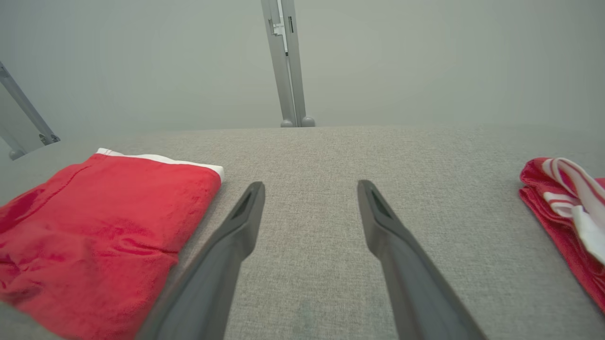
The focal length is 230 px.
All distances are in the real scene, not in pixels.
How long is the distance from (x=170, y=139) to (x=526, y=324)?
1.577 feet

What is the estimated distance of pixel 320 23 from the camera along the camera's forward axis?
55.9 centimetres

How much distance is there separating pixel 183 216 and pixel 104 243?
5.5 centimetres

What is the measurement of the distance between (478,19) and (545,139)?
367 millimetres

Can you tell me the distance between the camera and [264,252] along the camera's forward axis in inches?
7.50

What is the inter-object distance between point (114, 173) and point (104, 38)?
66.8 centimetres

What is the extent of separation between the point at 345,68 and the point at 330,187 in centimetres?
46.9

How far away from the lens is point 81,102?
0.793 m

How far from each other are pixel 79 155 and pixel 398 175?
20.53 inches

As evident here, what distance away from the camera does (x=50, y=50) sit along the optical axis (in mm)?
670

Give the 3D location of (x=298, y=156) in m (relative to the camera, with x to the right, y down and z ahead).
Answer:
(-0.004, -0.016, 0.302)

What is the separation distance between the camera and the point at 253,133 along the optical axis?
0.396 metres

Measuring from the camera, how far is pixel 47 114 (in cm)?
85.3

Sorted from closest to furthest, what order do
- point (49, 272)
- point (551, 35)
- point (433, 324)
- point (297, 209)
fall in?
point (433, 324) < point (49, 272) < point (297, 209) < point (551, 35)

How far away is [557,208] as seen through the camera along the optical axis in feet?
0.573

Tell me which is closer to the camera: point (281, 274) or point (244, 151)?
point (281, 274)

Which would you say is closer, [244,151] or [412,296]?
[412,296]

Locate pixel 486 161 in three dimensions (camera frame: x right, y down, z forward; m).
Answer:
(0.204, -0.007, 0.254)

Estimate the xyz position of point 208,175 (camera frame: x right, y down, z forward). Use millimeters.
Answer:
(-95, 8, 236)

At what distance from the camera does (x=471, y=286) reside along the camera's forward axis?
5.99 inches

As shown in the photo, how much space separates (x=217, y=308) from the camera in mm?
62

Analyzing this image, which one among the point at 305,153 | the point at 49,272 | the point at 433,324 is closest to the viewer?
the point at 433,324
